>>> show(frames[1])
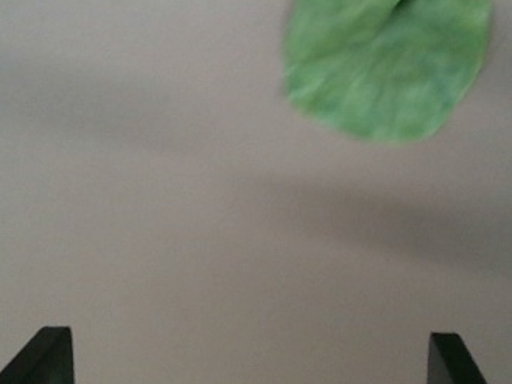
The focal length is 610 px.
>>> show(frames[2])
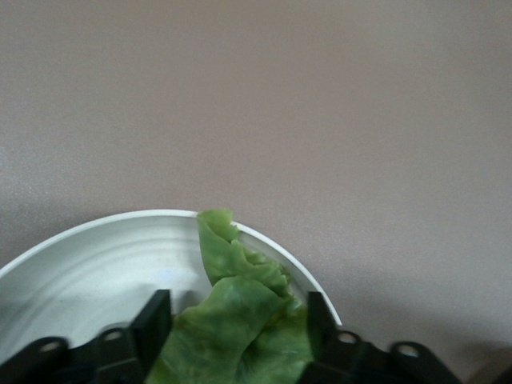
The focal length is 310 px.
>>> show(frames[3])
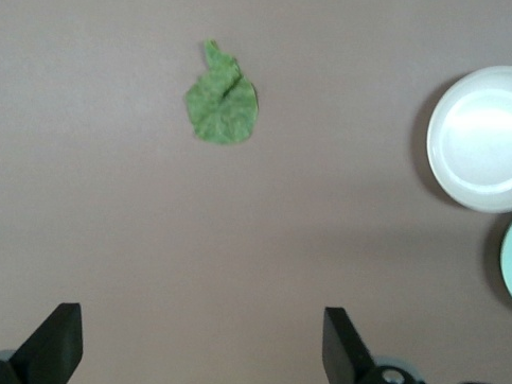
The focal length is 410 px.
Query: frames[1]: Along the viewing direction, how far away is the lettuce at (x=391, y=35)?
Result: I'd estimate 11.3 in.
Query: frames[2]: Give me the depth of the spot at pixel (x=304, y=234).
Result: The camera is 7.4 in from the spot at pixel (x=304, y=234).
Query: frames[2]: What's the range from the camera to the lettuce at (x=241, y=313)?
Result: I'd estimate 5.8 in.
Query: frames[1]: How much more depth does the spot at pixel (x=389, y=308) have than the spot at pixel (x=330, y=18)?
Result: The spot at pixel (x=389, y=308) is farther by 2.4 in.
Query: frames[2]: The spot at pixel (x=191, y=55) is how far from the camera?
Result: I'd say 7.3 in.
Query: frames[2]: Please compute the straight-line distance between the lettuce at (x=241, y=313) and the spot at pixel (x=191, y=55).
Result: Roughly 5.9 in.
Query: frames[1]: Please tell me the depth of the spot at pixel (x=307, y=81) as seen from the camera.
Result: That's 12.0 in.
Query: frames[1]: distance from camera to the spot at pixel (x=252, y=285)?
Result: It's about 14.0 in away.
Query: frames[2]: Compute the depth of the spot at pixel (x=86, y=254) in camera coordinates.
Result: About 5.7 in.
